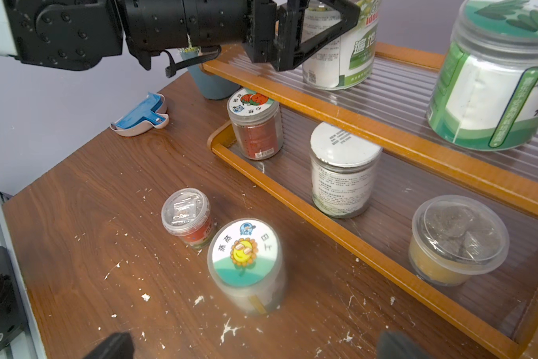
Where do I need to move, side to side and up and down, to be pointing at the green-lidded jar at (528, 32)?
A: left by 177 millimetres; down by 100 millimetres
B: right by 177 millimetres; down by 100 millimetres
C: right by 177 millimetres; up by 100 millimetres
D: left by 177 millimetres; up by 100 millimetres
C: right by 177 millimetres; up by 100 millimetres

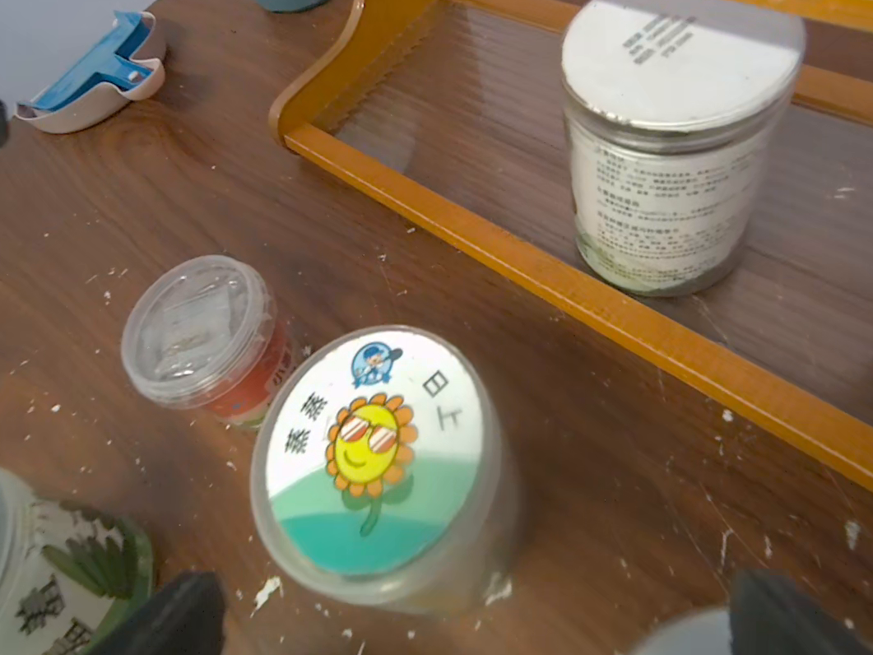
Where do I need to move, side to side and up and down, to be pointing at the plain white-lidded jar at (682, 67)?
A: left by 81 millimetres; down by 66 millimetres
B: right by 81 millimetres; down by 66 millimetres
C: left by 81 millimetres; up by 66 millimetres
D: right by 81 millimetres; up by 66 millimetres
D: right by 81 millimetres; up by 66 millimetres

